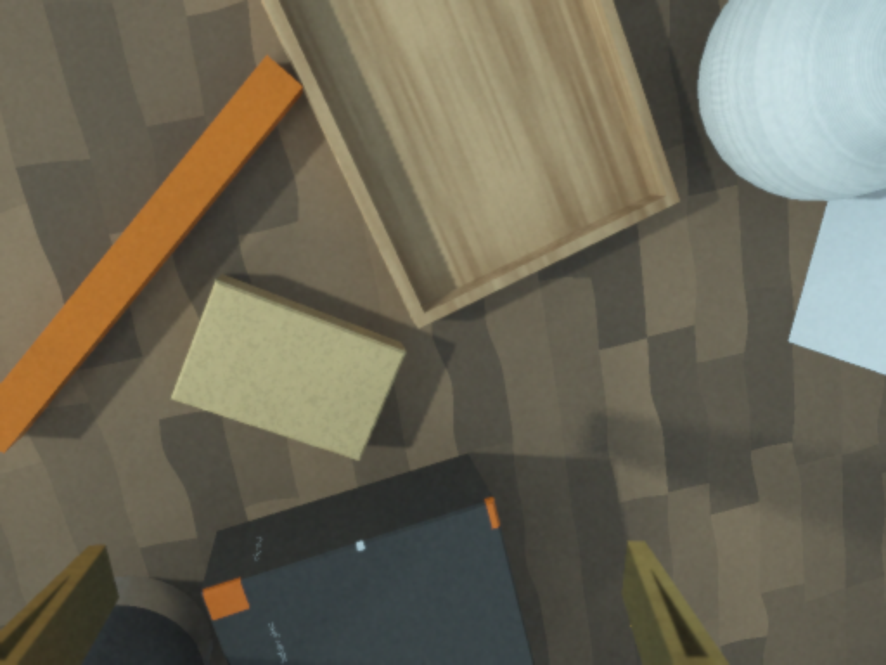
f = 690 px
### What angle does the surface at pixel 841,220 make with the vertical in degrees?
0

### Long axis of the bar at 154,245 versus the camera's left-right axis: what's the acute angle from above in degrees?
49

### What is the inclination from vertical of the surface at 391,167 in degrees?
90

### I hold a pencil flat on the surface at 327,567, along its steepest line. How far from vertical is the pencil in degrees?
89

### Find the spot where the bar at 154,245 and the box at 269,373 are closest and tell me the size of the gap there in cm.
1.4

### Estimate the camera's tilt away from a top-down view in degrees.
16

